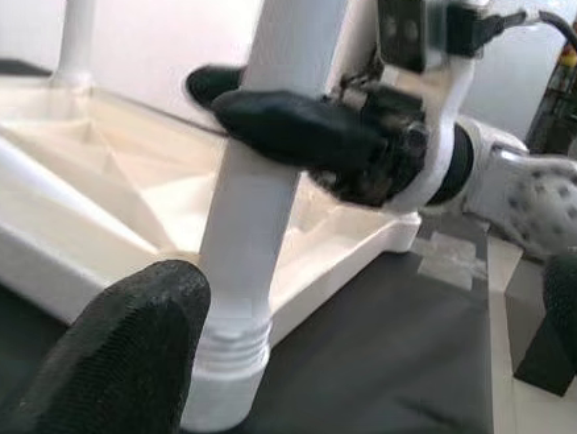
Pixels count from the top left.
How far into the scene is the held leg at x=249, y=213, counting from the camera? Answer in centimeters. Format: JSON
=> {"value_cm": 25.0}
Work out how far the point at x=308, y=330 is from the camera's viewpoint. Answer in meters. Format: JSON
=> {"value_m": 0.388}
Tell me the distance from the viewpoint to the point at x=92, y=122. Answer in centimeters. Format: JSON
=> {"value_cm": 59.0}
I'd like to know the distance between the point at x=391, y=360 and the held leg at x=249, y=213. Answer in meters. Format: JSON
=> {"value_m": 0.186}
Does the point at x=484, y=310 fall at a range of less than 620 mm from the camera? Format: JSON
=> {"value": true}
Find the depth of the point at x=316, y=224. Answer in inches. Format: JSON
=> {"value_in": 20.5}
